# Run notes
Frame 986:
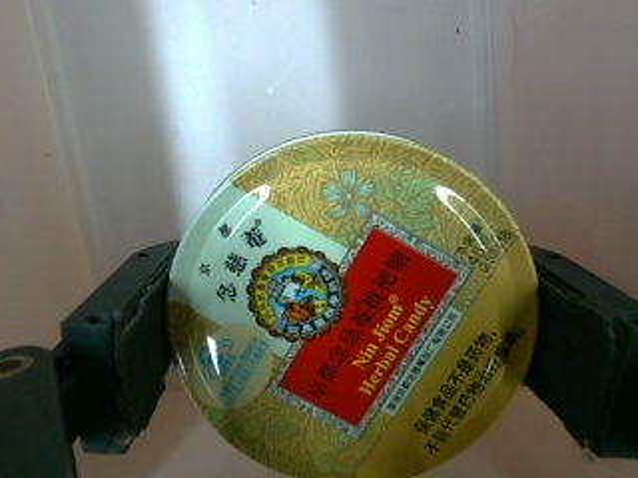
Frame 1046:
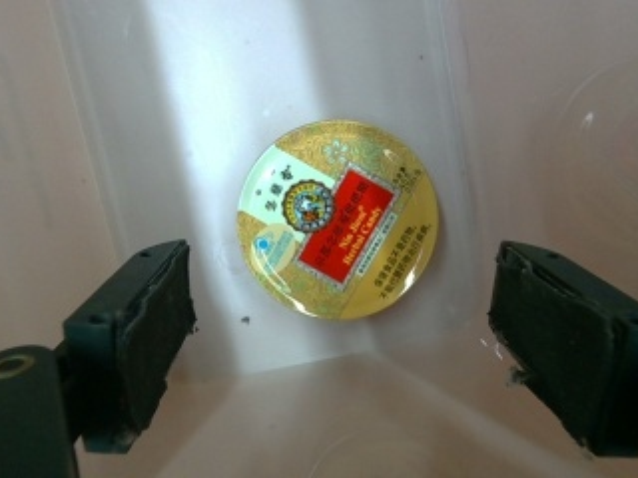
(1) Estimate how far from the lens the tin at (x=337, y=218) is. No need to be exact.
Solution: 15 cm
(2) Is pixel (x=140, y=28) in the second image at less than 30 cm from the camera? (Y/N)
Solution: Y
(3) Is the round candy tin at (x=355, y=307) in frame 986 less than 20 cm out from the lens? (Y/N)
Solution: Y
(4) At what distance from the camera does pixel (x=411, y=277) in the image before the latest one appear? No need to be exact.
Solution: 8 cm
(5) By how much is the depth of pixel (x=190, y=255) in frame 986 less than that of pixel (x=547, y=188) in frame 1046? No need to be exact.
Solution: 10 cm
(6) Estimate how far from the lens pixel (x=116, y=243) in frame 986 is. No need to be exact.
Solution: 15 cm
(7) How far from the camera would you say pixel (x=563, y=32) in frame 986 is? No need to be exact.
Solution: 14 cm
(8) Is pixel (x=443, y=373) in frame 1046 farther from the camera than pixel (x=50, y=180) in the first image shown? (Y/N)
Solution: Y
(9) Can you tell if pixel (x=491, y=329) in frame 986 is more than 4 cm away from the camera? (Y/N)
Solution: Y
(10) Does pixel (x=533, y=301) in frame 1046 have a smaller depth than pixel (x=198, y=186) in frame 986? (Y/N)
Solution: Y
